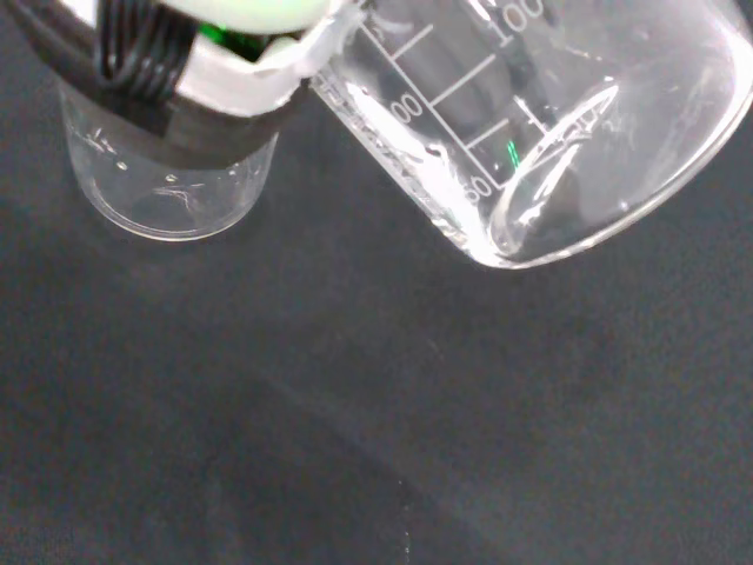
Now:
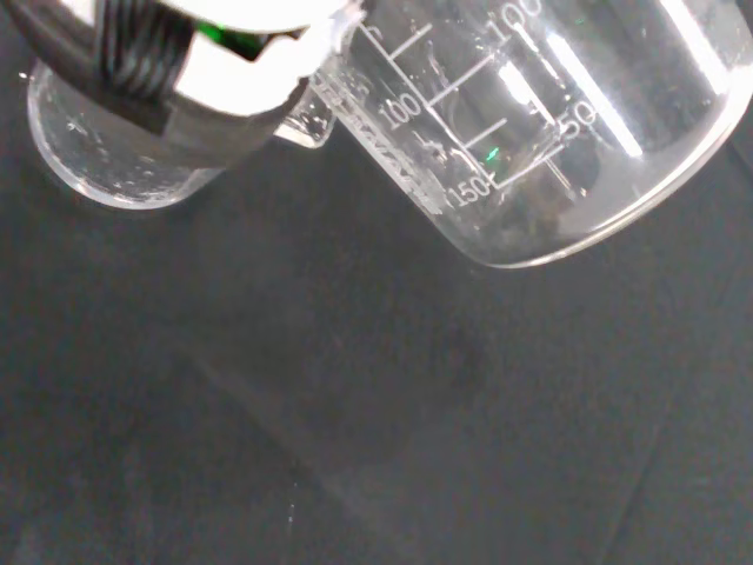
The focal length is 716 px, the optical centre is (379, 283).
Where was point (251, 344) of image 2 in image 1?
[330, 357]
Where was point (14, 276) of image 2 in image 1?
[72, 317]
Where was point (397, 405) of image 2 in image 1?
[517, 407]
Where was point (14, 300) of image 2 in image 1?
[74, 341]
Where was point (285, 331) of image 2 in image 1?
[366, 339]
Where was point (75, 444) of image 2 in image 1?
[150, 481]
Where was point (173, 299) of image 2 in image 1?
[238, 320]
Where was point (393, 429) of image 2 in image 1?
[518, 435]
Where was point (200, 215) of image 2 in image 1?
[256, 234]
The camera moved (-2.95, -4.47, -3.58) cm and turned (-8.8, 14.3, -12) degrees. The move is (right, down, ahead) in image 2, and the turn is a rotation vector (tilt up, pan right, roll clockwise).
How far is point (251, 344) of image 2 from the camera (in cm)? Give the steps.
Same point in image 1: (330, 357)
Lens distortion: small
With the camera's turn undone = (330, 357) rotated by (8.8, -14.3, 12) degrees = (141, 216)
Shift in y = 216 − 344 = -128 px
Pixels from centre = 216 − 283 = -67 px
Depth = (focal length × move down − pixels from centre × move ahead) ÷ shift = (716 × (-4.47) − (-67) × (-3.58)) ÷ (-128) = (-3200.52 − 239.86) ÷ (-128) = -3440.38 ÷ (-128) = 26.9 cm
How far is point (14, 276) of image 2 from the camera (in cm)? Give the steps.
Same point in image 1: (72, 317)
Lens distortion: small
With the camera's turn undone = (72, 317) rotated by (8.8, -14.3, 12) degrees = (-163, 107)
Shift in x = -163 − 14 = -177 px
Pixels from centre = -163 − 379 = -542 px
Depth = (focal length × move right − pixels from centre × move ahead) ÷ shift = (716 × (-2.95) − (-542) × (-3.58)) ÷ (-177) = (-2112.2 − 1940.36) ÷ (-177) = -4052.56 ÷ (-177) = 22.9 cm
